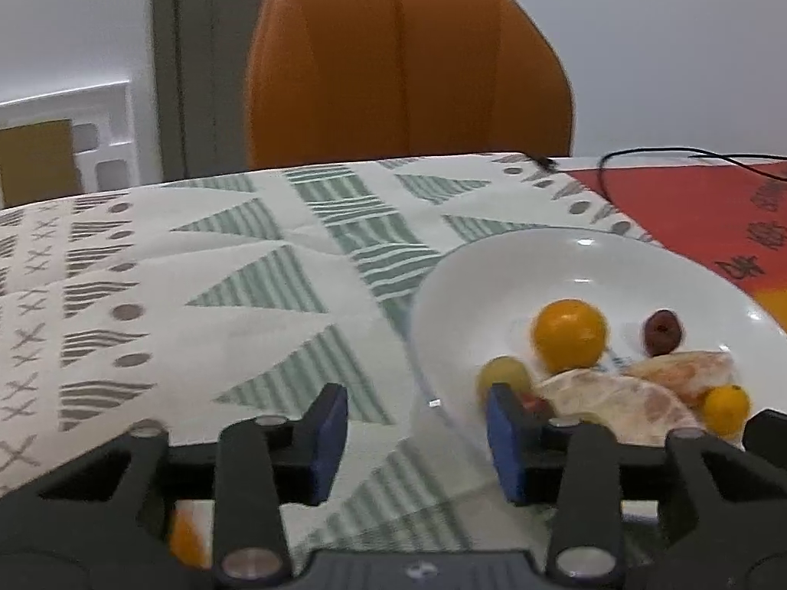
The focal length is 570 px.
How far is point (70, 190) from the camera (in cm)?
140.7
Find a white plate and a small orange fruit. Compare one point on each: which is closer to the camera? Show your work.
White plate: at (478, 304), depth ≈ 29.8 cm
Small orange fruit: at (567, 332), depth ≈ 26.8 cm
Compare the depths: 26.8 < 29.8
Closer to the camera: small orange fruit
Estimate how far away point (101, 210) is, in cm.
39.0
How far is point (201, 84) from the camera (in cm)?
148.8
